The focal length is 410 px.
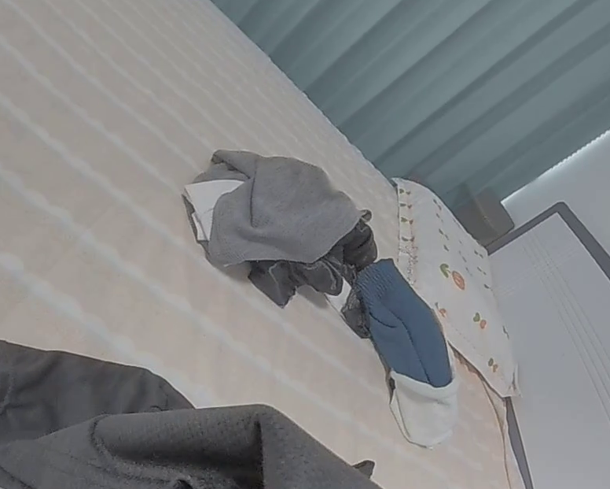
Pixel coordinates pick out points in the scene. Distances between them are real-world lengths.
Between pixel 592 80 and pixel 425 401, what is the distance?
1.56 metres

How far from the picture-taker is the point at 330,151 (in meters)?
1.09

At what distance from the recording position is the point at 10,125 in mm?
360

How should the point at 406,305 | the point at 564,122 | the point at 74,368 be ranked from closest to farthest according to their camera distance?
the point at 74,368
the point at 406,305
the point at 564,122

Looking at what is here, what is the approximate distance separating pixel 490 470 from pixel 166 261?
0.72m

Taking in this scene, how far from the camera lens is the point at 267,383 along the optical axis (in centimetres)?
42.4

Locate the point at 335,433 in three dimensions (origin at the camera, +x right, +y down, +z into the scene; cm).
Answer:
(3.5, 22.3, 45.0)

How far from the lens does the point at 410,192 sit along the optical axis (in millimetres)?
1315

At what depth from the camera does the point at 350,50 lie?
1.47 metres

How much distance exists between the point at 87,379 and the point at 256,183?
12.77 inches

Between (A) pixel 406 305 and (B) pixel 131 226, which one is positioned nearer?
(B) pixel 131 226

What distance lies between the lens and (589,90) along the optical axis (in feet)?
4.56

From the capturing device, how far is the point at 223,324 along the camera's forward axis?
0.43 m

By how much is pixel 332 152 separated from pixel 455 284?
484mm

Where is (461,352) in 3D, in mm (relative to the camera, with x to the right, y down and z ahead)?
(364, 246, 882)

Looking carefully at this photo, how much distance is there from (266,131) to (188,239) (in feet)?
1.43

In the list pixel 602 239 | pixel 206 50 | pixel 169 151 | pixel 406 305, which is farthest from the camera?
pixel 602 239

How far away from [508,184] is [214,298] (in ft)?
5.33

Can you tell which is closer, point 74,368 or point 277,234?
point 74,368

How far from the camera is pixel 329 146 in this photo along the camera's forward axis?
44.04 inches

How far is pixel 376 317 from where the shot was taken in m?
0.62

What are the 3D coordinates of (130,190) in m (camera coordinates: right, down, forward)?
(-0.197, -0.063, 0.442)

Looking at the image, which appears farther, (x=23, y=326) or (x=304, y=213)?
(x=304, y=213)
